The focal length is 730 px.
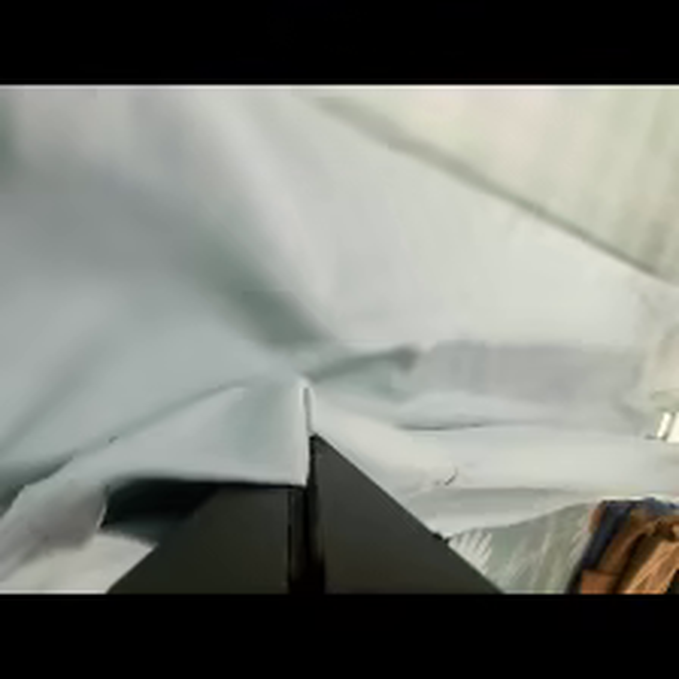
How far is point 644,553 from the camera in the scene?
0.766 metres

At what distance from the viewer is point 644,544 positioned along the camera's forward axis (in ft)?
2.535

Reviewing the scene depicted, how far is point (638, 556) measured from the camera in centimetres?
76.8

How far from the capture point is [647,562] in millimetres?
760

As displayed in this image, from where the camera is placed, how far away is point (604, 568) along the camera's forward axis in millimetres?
759

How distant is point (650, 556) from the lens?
0.762 m
